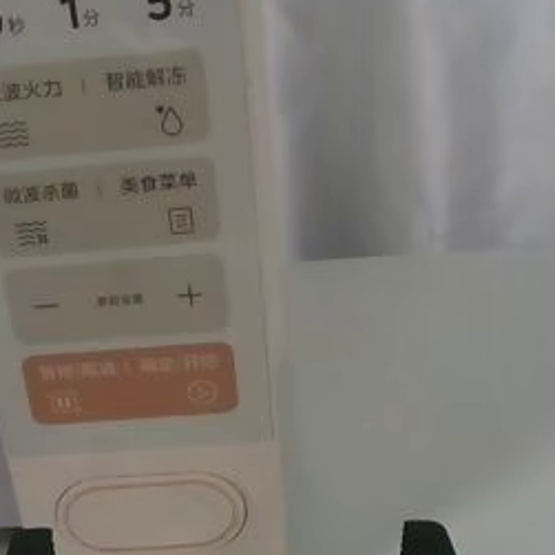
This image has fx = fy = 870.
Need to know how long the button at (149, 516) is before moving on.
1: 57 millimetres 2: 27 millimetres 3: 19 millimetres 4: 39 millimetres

1

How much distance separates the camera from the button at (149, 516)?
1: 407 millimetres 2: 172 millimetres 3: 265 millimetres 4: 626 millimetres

3

